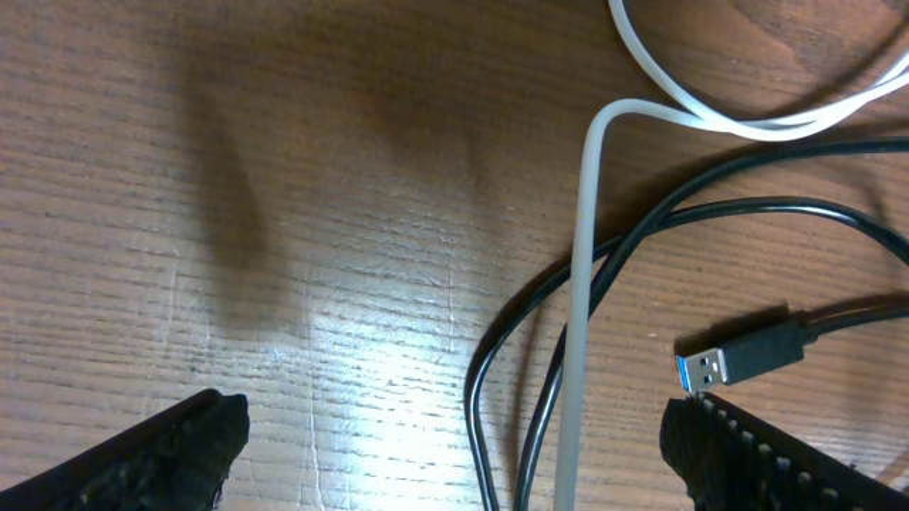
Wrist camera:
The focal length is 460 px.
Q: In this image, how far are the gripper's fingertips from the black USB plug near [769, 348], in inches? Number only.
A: 4.2
